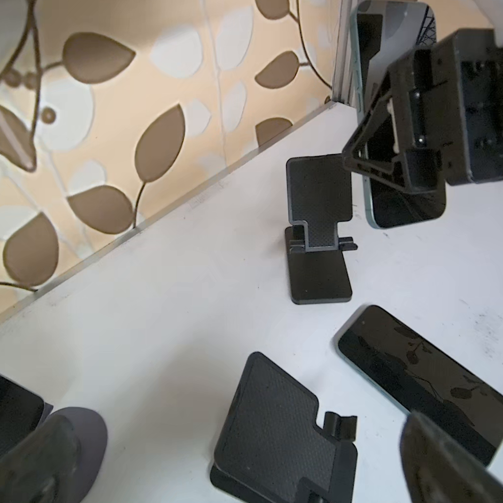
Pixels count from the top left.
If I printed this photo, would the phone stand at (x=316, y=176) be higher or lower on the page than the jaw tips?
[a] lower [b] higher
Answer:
b
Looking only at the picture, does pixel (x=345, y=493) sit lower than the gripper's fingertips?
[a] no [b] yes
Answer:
b
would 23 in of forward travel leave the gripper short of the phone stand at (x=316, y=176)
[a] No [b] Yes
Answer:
a
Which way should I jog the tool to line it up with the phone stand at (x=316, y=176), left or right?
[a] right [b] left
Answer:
a
